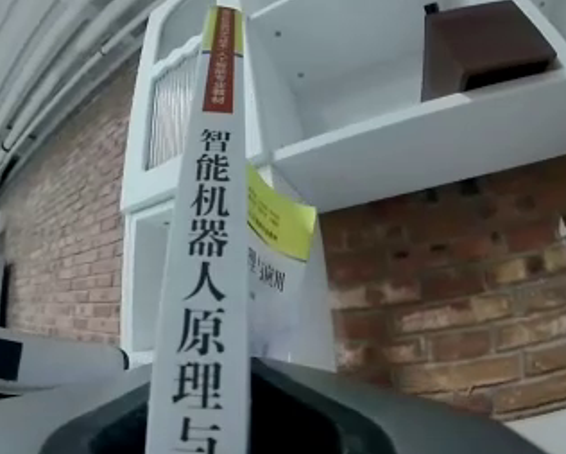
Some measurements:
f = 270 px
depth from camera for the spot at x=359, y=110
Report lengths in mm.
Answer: 575 mm
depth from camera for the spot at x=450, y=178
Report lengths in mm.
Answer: 469 mm
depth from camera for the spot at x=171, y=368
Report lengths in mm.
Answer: 64 mm
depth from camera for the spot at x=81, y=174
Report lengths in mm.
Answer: 1181 mm
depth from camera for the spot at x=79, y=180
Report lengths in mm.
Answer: 1172 mm
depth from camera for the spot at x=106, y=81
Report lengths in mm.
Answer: 1347 mm
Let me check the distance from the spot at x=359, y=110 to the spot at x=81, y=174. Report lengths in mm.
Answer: 1384 mm
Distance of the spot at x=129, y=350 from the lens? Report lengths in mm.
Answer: 373 mm
